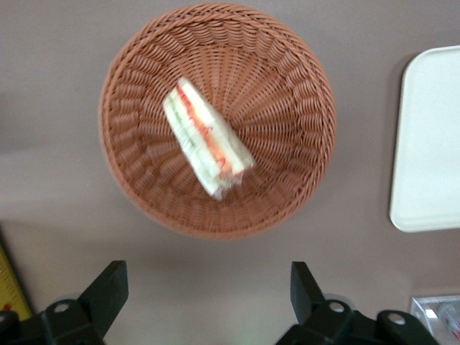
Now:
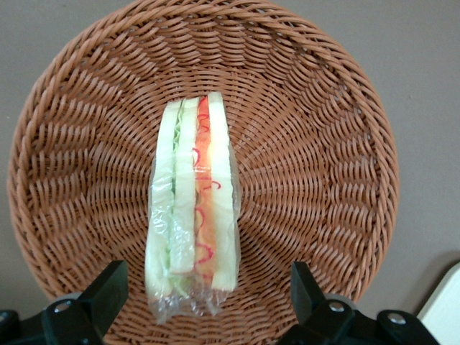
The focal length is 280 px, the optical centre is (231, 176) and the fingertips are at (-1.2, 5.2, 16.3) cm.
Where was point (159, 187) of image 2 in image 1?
[186, 147]
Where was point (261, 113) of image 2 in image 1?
[213, 69]
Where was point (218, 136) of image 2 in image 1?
[196, 103]
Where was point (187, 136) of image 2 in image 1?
[183, 113]
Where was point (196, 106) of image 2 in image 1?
[177, 93]
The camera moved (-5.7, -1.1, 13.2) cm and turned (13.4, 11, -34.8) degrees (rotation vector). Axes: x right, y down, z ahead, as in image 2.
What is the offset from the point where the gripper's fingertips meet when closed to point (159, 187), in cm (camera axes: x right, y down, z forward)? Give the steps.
Same point in image 1: (186, 147)
Lens distortion: small, but the parallax is too slight for a reliable depth
Depth ~ 16.8 cm
Right of the camera = (x - centre x) * depth / focal length = (159 - 231) * 16.8 / 280 = -4.3 cm
Down from the camera = (y - centre y) * depth / focal length = (187 - 176) * 16.8 / 280 = 0.7 cm
Offset = (right, down, depth) - fingertips = (-4.3, 0.7, 16.8) - (-1.2, 5.2, 16.3) = (-3.1, -4.5, 0.5) cm
Between the fingers? no
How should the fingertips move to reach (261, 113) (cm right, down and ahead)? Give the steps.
Same point in image 1: (213, 69)
Lens distortion: small
With the camera's turn undone = (213, 69) rotated by (-13.4, -11, 34.8) degrees = (207, 128)
Disparity in x = 207 - 261 = -54 px
Pixels from centre = 207 - 231 = -24 px
Depth = (focal length * move right - pixels from centre * move ahead) / disparity = (280 * (-5.7) - (-24) * 13.2) / (-54) = (-1596 - (-316.8)) / (-54) = -1279.2 / (-54) = 23.7 cm
Right of the camera = (x - centre x) * depth / focal length = (261 - 231) * 23.7 / 280 = 2.5 cm
Down from the camera = (y - centre y) * depth / focal length = (113 - 176) * 23.7 / 280 = -5.3 cm
Offset = (right, down, depth) - fingertips = (2.5, -5.3, 23.7) - (-1.2, 5.2, 16.3) = (3.7, -10.5, 7.4) cm
Between the fingers? no
